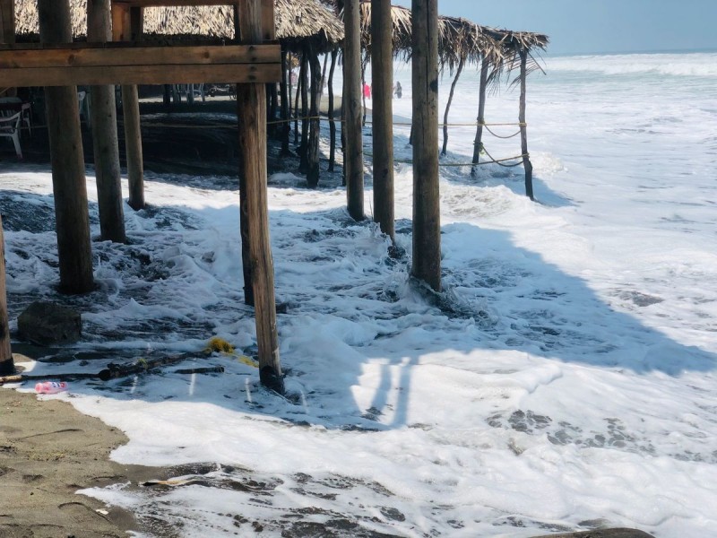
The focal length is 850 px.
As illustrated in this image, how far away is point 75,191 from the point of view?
722 cm

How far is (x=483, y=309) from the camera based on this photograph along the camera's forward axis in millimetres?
8633

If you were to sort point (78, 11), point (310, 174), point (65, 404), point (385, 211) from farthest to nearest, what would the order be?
point (310, 174), point (78, 11), point (385, 211), point (65, 404)

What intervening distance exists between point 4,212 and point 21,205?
16.9 inches

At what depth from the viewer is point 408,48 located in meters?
17.0

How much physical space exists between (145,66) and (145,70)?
22 millimetres

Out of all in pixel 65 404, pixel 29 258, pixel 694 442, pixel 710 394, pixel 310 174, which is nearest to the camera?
pixel 65 404

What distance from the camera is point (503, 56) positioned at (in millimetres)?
15797

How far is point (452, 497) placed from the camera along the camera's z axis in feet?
14.2

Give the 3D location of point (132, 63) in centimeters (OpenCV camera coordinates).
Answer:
(-130, -118, 491)

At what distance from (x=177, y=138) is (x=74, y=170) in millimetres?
9911

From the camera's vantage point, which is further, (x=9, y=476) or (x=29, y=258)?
(x=29, y=258)

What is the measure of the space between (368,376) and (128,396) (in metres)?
1.95

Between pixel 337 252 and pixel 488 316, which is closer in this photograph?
pixel 488 316

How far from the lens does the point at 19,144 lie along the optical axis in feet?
43.0

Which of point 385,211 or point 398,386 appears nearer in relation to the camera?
point 398,386

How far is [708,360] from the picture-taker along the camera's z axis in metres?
7.52

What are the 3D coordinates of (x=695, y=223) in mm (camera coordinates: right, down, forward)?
(5746, -773, 14578)

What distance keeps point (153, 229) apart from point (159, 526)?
25.2ft

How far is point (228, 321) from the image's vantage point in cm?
751

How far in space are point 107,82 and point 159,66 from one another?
0.32 metres

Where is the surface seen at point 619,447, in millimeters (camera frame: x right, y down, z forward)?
(1693, 1158, 5531)

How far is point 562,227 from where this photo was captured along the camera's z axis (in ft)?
45.7
